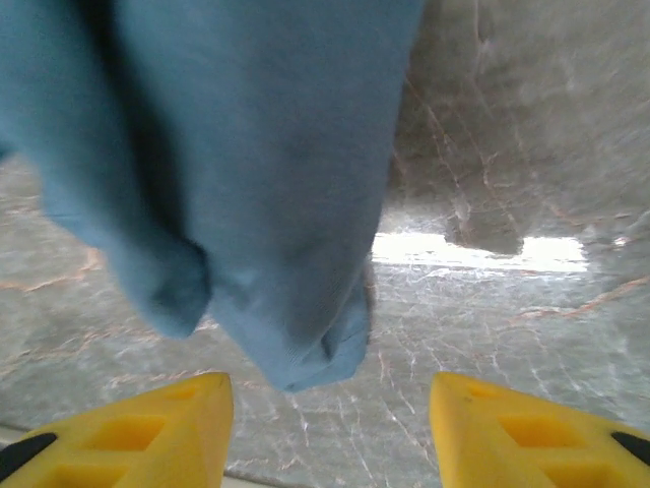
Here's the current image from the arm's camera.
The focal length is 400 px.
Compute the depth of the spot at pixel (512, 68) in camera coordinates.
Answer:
10.2 cm
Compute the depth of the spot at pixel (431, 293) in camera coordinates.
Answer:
13.5 cm
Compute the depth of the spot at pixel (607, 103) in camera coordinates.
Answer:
9.9 cm
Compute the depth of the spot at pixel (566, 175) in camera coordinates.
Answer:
10.8 cm
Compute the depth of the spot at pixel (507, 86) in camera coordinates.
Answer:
10.4 cm
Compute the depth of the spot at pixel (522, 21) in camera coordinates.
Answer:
9.7 cm
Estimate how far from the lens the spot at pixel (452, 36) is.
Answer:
10.3 cm
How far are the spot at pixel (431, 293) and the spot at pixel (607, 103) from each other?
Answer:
7.3 cm
